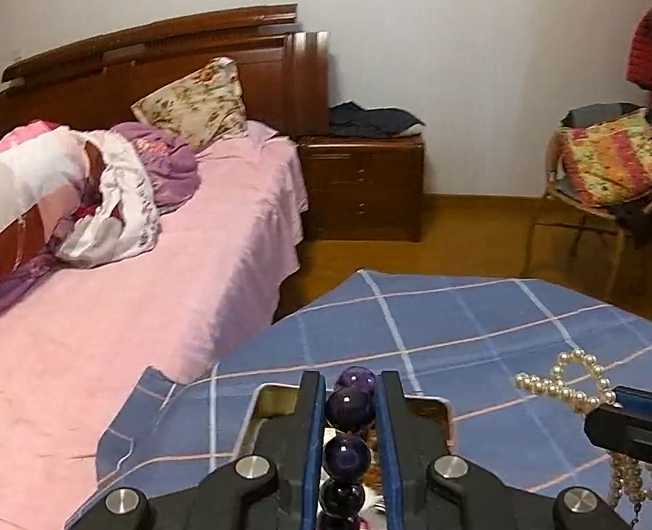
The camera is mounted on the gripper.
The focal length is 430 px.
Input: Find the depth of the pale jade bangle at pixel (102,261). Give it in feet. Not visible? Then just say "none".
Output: none
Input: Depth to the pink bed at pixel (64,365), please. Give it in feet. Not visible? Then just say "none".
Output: ~2.0 feet.
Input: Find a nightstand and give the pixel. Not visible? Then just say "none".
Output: (363,185)
